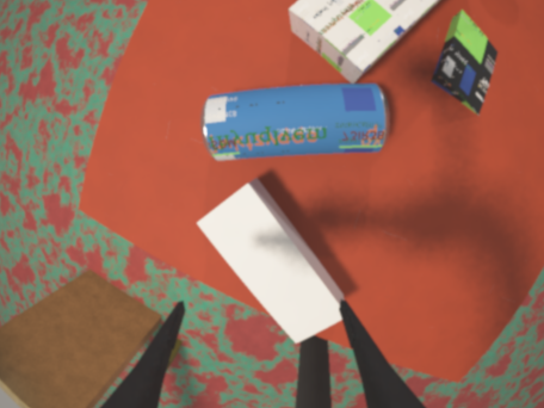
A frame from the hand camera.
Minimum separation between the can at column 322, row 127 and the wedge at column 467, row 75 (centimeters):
6.2 cm
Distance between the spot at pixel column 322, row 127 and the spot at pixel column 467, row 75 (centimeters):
15.7 cm
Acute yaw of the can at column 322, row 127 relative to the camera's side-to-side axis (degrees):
4°
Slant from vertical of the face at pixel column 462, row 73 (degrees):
71°
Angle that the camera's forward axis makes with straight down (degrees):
14°
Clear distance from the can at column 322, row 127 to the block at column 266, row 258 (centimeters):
1.8 cm
